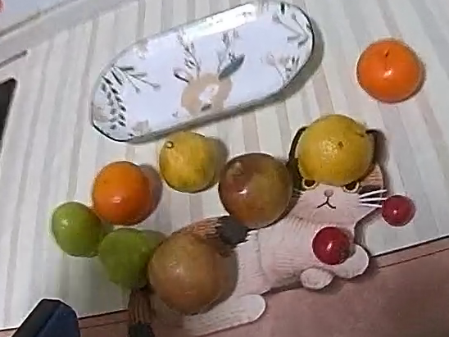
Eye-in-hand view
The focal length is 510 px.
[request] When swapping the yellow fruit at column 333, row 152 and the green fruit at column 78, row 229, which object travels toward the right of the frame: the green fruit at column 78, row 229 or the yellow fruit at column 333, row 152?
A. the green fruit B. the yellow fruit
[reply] A
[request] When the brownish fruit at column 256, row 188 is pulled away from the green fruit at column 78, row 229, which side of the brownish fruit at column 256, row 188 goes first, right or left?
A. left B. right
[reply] B
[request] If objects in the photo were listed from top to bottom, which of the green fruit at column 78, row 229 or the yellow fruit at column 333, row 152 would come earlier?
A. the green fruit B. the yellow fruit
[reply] B
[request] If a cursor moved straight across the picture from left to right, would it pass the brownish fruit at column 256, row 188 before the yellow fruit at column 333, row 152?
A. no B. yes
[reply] B
